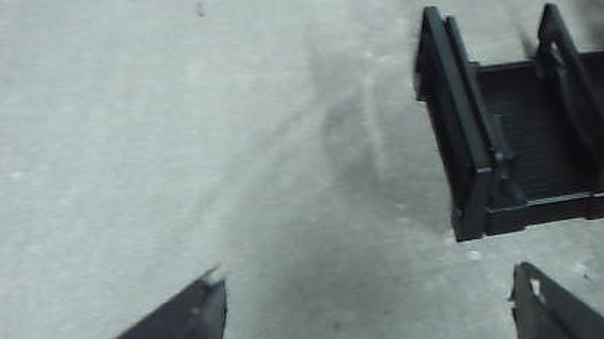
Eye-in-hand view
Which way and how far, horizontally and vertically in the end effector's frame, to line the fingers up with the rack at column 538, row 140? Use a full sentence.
To center the rack at column 538, row 140 on the tool axis, the gripper moves 4.2in to the right and 3.5in down.
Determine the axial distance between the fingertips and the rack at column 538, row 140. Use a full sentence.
The fingertips would draw level with the rack at column 538, row 140 after a forward move of 11.8in.
